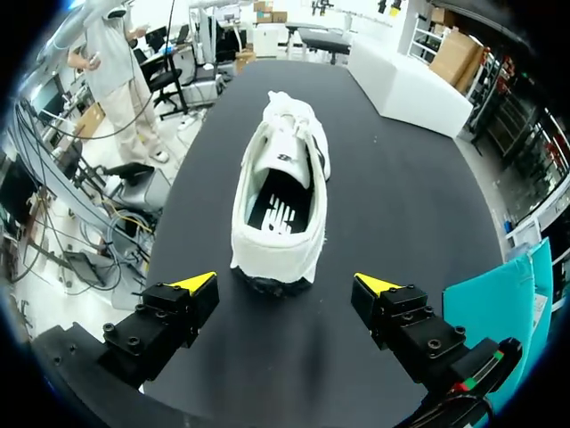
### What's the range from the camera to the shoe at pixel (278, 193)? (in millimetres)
210 mm.

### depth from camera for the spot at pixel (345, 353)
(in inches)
6.1 in.

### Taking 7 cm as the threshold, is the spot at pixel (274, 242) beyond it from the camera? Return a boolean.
True

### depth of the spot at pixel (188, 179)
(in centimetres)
26.4 cm.

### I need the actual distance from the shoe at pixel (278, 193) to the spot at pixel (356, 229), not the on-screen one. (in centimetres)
11.2 cm.

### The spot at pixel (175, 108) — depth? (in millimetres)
1602 mm.

